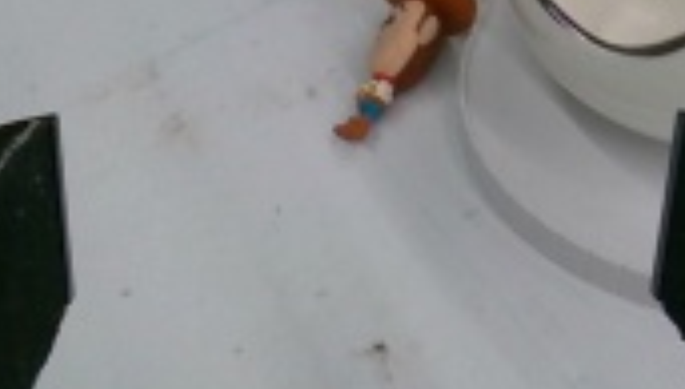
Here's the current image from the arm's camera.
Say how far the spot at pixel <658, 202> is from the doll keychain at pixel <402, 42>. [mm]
Roughly 105 mm.
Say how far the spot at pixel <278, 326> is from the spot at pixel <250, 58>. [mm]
Roughly 129 mm.
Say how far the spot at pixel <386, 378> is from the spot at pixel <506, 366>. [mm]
Roughly 34 mm.
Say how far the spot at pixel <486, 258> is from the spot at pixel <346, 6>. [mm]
Roughly 141 mm.
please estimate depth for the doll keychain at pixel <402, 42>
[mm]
Roughly 316 mm.
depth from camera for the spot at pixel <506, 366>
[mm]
Roughly 257 mm.
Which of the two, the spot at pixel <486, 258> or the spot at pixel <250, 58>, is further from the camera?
The spot at pixel <250, 58>.
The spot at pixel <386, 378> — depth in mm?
Roughly 260 mm.
